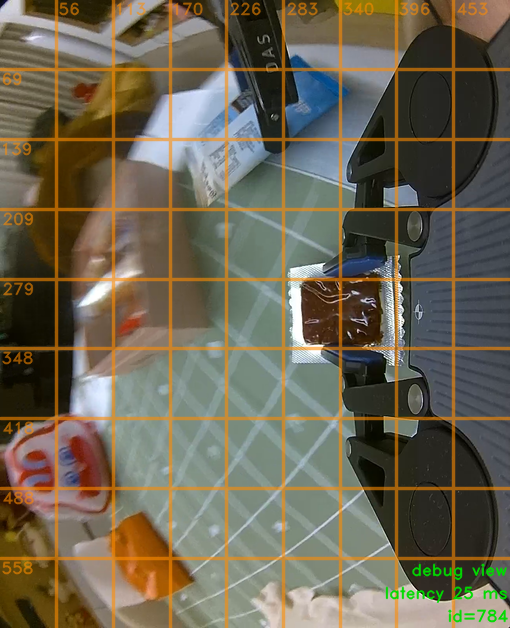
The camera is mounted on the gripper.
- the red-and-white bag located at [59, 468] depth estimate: 39.5 centimetres
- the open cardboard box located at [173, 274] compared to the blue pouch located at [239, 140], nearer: The blue pouch
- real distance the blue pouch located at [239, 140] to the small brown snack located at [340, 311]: 15.3 centimetres
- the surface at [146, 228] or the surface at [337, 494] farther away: The surface at [146, 228]
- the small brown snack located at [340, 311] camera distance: 15.0 centimetres
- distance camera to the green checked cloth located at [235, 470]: 25.1 centimetres
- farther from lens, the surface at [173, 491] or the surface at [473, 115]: The surface at [173, 491]
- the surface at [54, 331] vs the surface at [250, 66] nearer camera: The surface at [250, 66]
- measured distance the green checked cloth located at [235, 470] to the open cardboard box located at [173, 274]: 19.5 centimetres
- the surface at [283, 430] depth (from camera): 21.8 centimetres
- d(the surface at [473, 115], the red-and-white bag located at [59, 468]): 64.0 centimetres
